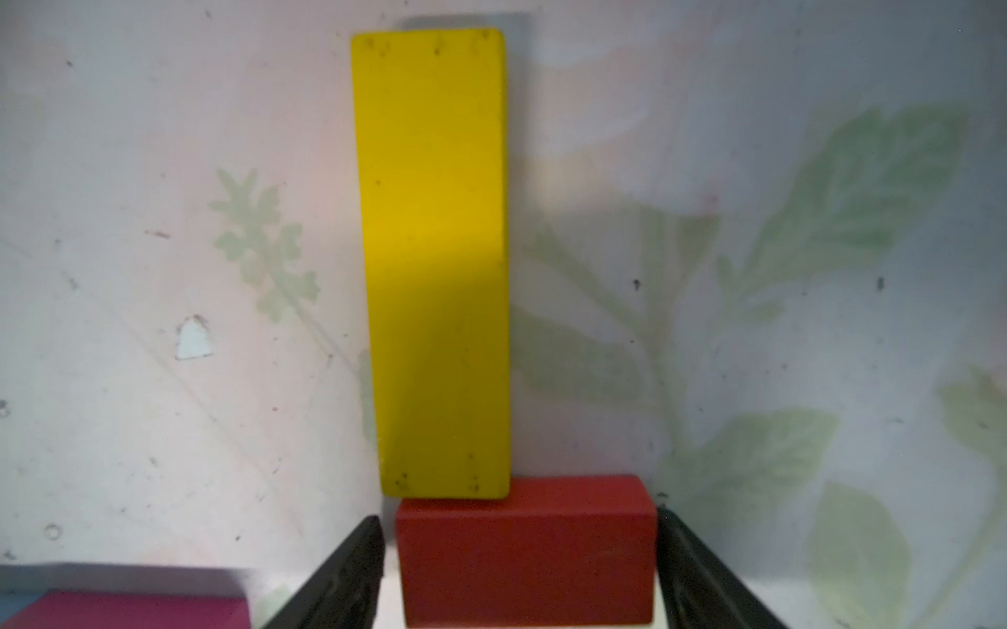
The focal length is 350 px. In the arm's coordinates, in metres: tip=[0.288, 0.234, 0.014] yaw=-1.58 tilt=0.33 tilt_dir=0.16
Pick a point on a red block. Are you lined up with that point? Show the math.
Red block: pixel (525, 549)
Where the gripper would land: (507, 524)
Offset right in the image ≈ 0.005 m
Offset up in the image ≈ 0.006 m (measured parallel to the ground, though from here the point appears below the landing spot)
Image right, in the arm's axes = (cos(yaw), sin(yaw)) = (cos(-1.58), sin(-1.58)) = (-0.009, -1.000)
Image up, in the arm's axes = (-sin(yaw), cos(yaw)) = (1.000, -0.009)
Move = offset right * image right + offset up * image up = 0.005 * (-0.009, -1.000) + 0.006 * (1.000, -0.009) = (0.006, -0.005) m
Target = tip + move = (0.288, 0.234) + (0.006, -0.005) = (0.294, 0.229) m
Length of the move = sqrt(0.006^2 + (-0.005)^2) = 0.008 m
Lined up (within 0.02 m)? 0.008 < 0.02, so yes
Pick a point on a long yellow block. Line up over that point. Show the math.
Long yellow block: pixel (434, 261)
Where the gripper would land: (507, 524)
Offset right in the image ≈ -0.015 m
Offset up in the image ≈ 0.065 m
Image right, in the arm's axes = (cos(yaw), sin(yaw)) = (cos(-1.58), sin(-1.58)) = (-0.009, -1.000)
Image up, in the arm's axes = (-sin(yaw), cos(yaw)) = (1.000, -0.009)
Move = offset right * image right + offset up * image up = -0.015 * (-0.009, -1.000) + 0.065 * (1.000, -0.009) = (0.065, 0.014) m
Target = tip + move = (0.288, 0.234) + (0.065, 0.014) = (0.353, 0.248) m
Length of the move = sqrt(0.065^2 + 0.014^2) = 0.066 m
Lined up before moving (within 0.02 m)? 0.066 >= 0.02, so no
